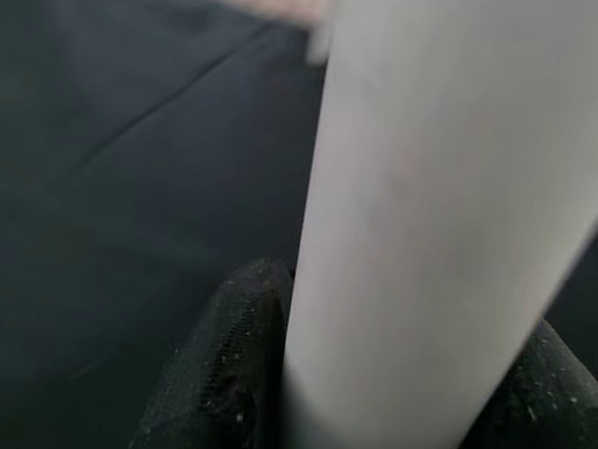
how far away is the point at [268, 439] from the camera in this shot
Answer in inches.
2.6
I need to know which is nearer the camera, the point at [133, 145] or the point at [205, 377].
point at [205, 377]
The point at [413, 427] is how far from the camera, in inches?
2.4
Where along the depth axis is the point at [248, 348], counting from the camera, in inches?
2.6
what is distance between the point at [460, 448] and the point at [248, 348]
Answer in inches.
1.3
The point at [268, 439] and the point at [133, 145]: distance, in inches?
14.1
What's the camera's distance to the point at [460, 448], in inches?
2.7
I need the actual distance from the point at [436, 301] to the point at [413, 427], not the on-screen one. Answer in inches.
0.7
